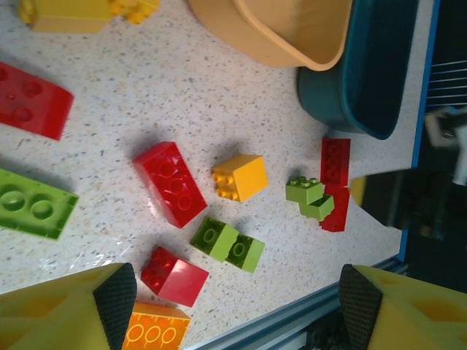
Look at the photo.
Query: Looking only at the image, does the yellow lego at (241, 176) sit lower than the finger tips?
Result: No
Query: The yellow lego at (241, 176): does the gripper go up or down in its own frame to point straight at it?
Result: Down
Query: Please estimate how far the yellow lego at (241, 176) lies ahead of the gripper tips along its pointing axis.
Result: 0.159m
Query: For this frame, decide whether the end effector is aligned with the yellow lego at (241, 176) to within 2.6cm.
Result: No
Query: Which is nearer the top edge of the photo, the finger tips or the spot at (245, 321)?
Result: The finger tips
